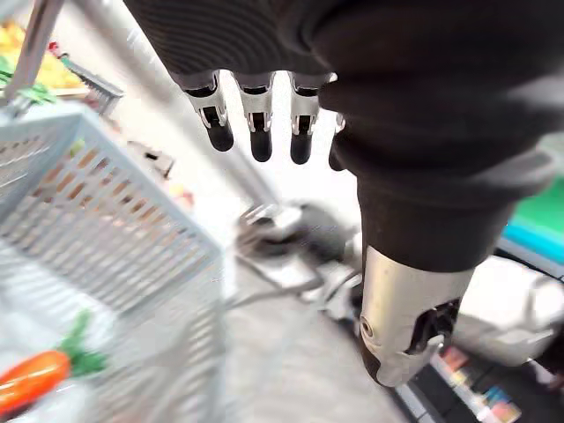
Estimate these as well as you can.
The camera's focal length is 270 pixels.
Which is at a greater distance from the camera, the surface at (x=259, y=27) or the surface at (x=262, y=104)? Format: JSON
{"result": "surface at (x=262, y=104)"}
Depth reading at the surface at (x=397, y=303)? Give it in inches. Format: JSON
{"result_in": 3.5}
Okay, the surface at (x=244, y=22) versus the surface at (x=437, y=345): which one's closer to the camera? Format: JSON
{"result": "surface at (x=244, y=22)"}
How far does the surface at (x=299, y=85) lie from the point of view of this shot? Give it in inches. Format: JSON
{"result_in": 5.0}
From the camera, how far is the surface at (x=381, y=263)? Give it in inches. Format: JSON
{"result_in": 3.3}
